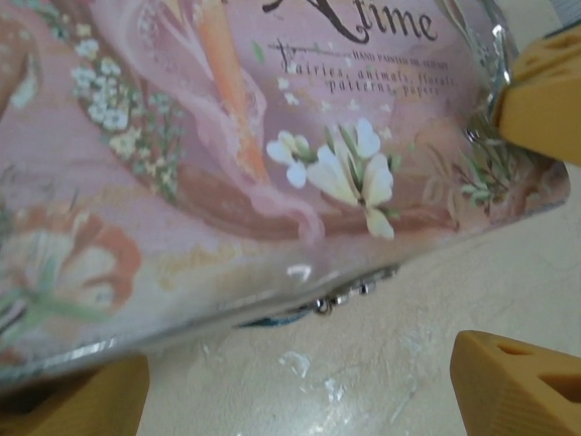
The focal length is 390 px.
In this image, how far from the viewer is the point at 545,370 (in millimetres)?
71

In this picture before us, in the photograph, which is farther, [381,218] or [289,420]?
[289,420]

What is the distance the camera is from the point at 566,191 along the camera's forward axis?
155mm

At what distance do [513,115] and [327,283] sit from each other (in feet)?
0.258

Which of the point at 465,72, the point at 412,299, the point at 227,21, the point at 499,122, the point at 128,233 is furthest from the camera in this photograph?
the point at 412,299

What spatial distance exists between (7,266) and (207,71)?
0.168 feet

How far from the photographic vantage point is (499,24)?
168 millimetres

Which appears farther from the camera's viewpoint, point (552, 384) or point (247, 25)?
point (247, 25)

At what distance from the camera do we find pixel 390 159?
0.106 metres

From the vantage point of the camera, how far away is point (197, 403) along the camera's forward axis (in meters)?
0.143

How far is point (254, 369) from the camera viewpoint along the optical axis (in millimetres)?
158

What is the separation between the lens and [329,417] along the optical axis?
0.170 meters

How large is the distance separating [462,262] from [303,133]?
0.194 meters

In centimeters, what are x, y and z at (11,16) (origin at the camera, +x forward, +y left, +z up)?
(6.3, 4.6, 3.3)

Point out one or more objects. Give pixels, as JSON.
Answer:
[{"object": "blue padlock", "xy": [276, 319]}]

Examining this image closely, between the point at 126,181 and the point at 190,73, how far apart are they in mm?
27

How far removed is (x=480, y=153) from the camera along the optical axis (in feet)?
0.428

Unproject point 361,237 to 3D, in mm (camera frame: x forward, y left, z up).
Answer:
(92, -17, -5)
